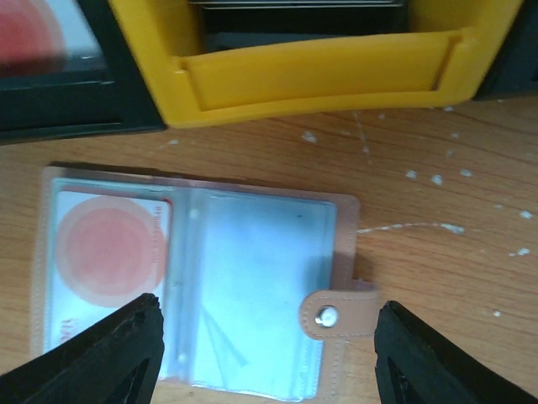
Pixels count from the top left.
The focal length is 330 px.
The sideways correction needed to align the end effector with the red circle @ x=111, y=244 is 0.076 meters left.
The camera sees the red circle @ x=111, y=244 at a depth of 0.154 meters.
